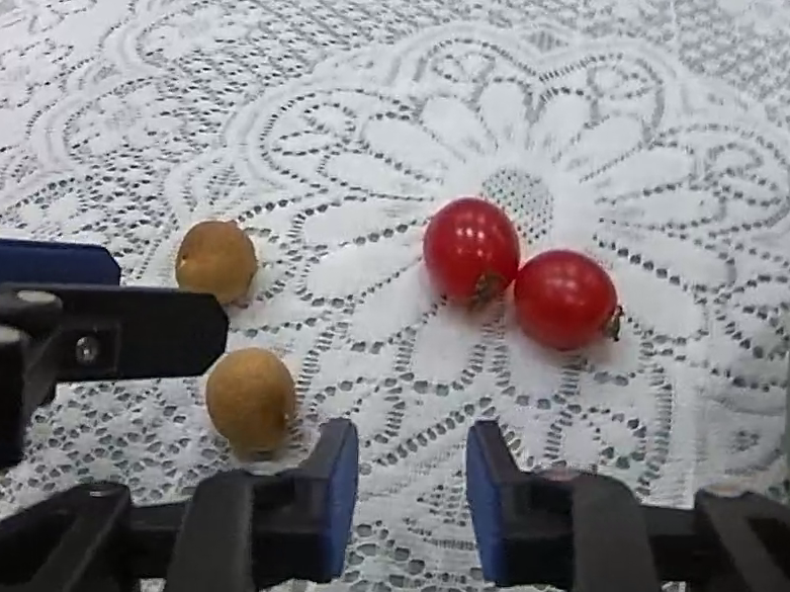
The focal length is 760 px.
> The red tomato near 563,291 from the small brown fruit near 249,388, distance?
9.3 cm
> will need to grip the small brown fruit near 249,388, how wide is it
2.5 cm
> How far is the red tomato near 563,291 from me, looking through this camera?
21.7 cm
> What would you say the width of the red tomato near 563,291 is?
3.0 cm
